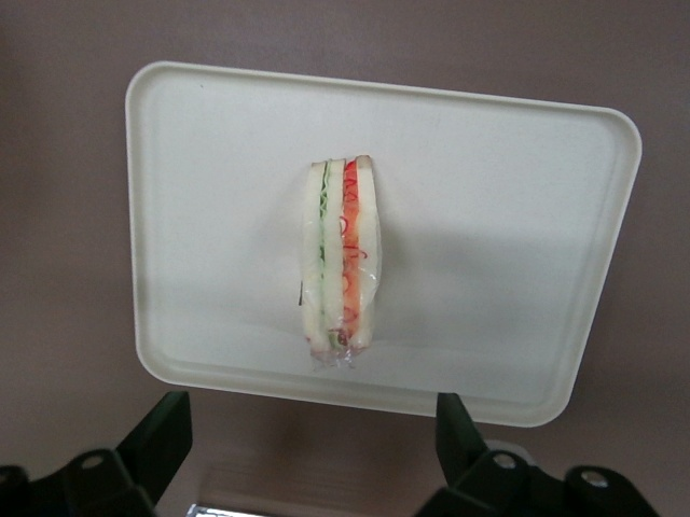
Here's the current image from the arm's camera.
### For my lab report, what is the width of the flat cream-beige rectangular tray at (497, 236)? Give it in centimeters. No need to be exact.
27

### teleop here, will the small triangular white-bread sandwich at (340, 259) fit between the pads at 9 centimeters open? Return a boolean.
true

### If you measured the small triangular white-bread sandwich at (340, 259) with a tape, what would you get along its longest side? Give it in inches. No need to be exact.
6

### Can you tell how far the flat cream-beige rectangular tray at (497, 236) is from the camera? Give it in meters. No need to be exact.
0.32

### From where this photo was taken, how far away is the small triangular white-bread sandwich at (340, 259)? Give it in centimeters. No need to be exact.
28

